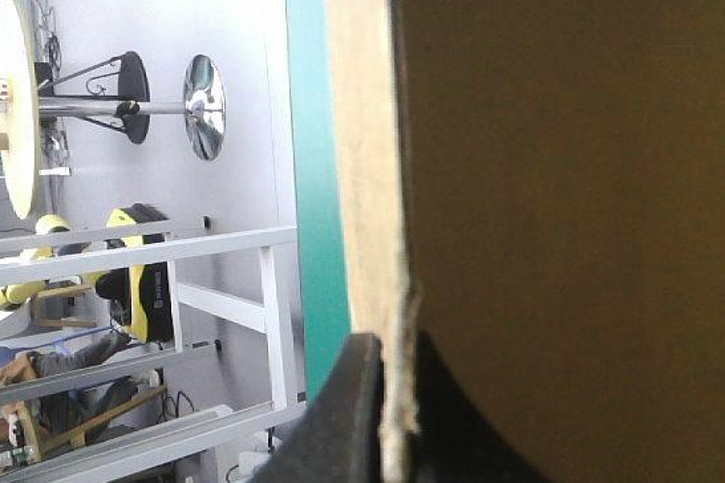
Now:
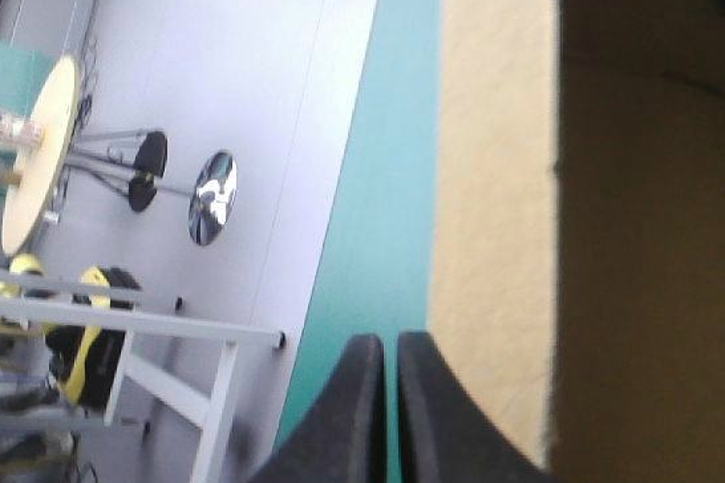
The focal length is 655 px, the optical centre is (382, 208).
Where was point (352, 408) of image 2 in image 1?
on the gripper
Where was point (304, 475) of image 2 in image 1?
on the gripper
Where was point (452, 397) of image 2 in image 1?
on the gripper
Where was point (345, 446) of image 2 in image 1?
on the gripper
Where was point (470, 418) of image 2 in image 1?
on the gripper
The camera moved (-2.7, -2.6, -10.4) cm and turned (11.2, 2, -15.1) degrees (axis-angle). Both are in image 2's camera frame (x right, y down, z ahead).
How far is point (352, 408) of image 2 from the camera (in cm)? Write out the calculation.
Same point in image 1: it moves with the camera, so can't triangulate
Depth by eye ~ 8.9 cm
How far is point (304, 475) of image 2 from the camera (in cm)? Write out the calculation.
Same point in image 1: it moves with the camera, so can't triangulate
Depth by eye ~ 7.4 cm
